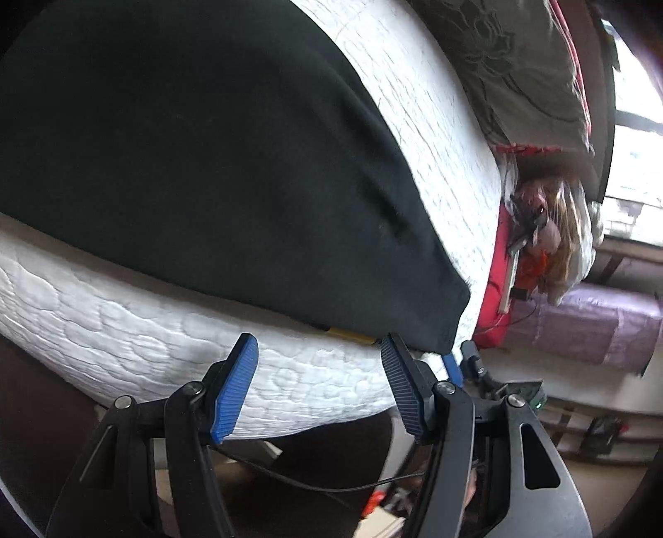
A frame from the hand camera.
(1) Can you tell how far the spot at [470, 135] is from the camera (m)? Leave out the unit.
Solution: 0.338
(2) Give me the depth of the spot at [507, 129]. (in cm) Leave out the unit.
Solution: 34.9
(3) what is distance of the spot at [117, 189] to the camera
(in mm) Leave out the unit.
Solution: 67
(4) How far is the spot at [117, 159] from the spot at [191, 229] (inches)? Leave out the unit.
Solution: 1.7
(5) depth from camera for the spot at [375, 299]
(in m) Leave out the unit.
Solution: 0.179
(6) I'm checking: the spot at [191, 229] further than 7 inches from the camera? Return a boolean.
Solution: False
